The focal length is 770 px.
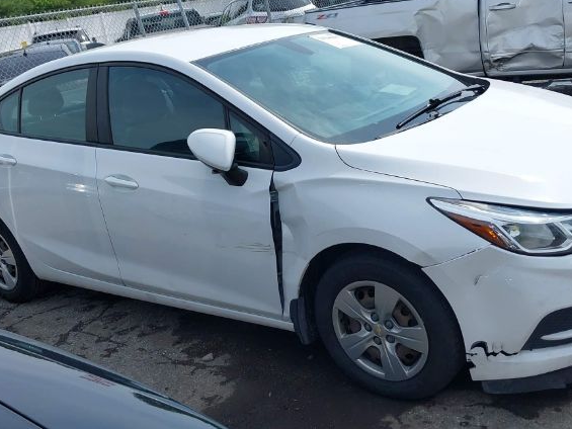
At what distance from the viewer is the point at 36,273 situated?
515 centimetres

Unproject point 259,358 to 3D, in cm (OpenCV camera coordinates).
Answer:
(-14, 78, 421)

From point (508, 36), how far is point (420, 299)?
613cm

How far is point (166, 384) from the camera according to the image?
409cm

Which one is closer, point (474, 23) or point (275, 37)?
point (275, 37)

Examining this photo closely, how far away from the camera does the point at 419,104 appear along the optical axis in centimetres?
412

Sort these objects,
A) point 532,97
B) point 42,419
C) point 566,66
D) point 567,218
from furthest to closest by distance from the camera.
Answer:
point 566,66
point 532,97
point 567,218
point 42,419

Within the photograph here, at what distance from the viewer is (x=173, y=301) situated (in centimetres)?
430

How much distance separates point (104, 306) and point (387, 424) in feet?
8.35

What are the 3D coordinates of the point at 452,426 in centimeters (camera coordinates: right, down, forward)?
(72, 91, 331)

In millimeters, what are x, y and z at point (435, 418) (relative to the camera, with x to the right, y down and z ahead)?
(660, 898, 3382)

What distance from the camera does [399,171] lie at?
11.0ft

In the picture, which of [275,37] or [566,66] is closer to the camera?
[275,37]

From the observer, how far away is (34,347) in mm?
2677

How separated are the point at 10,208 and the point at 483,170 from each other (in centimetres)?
314

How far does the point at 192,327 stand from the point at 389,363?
1.61 meters

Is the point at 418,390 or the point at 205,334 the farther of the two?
the point at 205,334

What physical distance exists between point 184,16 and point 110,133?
10.7 meters

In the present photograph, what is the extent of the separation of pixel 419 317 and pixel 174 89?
1.83 meters

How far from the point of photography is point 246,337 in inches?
176

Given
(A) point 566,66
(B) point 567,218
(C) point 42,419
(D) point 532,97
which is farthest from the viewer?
(A) point 566,66

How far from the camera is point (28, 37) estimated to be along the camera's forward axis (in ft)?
75.9

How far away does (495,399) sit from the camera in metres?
3.46
